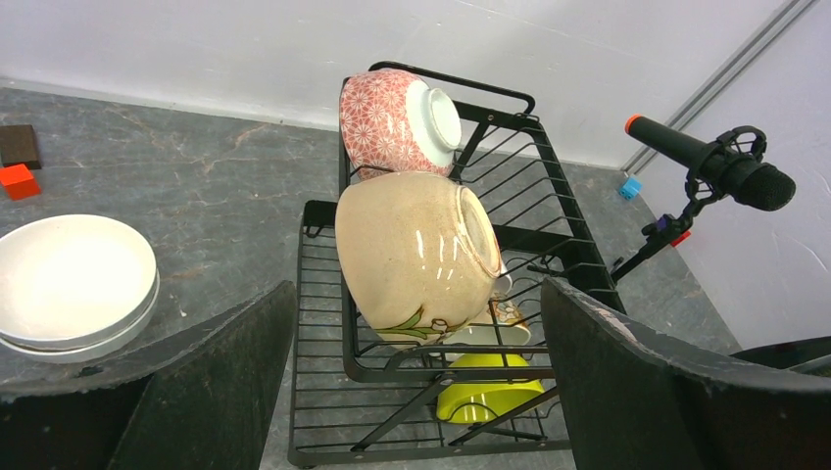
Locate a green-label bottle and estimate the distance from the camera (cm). can't see any green-label bottle
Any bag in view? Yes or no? no
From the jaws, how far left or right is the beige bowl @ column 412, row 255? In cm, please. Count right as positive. -0.3
